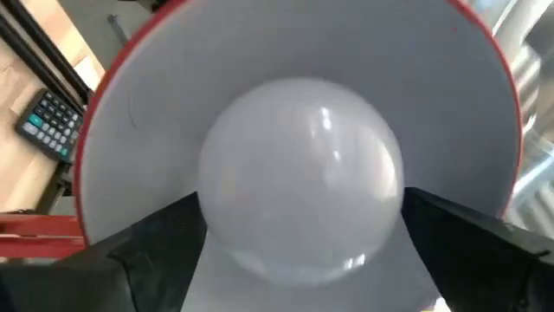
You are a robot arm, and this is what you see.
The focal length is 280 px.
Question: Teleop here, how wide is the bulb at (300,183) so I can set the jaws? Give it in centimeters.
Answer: Best guess: 5.9 centimeters.

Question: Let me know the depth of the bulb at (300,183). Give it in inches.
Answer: Its depth is about 2.9 inches.

